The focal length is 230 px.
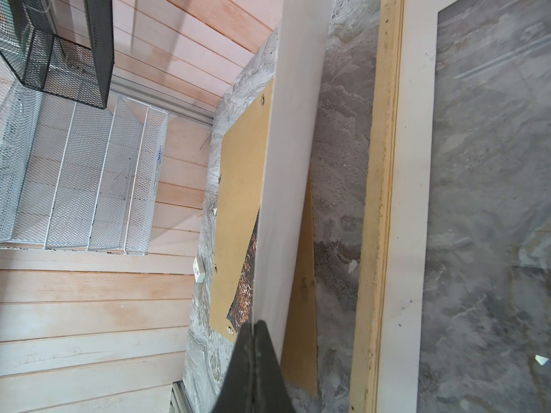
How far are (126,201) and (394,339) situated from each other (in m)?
0.566

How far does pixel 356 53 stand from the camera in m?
0.253

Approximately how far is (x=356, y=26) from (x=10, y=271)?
29.89 inches

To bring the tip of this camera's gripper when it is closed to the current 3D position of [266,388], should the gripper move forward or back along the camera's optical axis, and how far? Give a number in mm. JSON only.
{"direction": "back", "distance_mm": 32}

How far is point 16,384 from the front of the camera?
1.457 feet

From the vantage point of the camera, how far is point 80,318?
51.4 centimetres

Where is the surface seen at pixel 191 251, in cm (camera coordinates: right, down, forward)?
(-25.4, 12.5, 67.2)

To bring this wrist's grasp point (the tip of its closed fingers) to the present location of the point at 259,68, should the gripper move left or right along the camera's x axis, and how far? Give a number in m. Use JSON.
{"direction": "left", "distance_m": 0.024}

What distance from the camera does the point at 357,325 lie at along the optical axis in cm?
19.0

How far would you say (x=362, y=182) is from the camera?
227 millimetres

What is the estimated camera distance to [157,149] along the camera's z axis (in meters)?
0.533

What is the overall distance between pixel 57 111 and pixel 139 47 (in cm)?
22.7

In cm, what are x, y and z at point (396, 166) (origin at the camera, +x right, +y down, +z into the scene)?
(9.5, -3.0, 19.5)

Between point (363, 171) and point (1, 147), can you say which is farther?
point (1, 147)

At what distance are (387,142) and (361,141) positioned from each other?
0.041 m

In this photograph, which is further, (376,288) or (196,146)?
(196,146)

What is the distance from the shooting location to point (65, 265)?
0.501 metres

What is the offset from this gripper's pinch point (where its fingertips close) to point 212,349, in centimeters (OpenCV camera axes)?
(-11.5, 21.3, 35.0)

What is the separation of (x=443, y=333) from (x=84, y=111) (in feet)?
2.152

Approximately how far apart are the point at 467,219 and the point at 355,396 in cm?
14.3

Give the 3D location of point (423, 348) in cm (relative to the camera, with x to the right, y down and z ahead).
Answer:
(9.9, 9.1, 17.1)

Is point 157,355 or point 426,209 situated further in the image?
point 157,355

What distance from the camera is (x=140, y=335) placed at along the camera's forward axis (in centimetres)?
58.6

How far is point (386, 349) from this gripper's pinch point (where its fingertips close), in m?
0.134

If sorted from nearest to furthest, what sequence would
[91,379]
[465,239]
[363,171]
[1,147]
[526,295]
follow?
[526,295], [465,239], [363,171], [1,147], [91,379]

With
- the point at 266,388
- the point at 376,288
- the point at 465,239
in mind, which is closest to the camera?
the point at 266,388

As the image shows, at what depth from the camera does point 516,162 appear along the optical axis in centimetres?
14.6
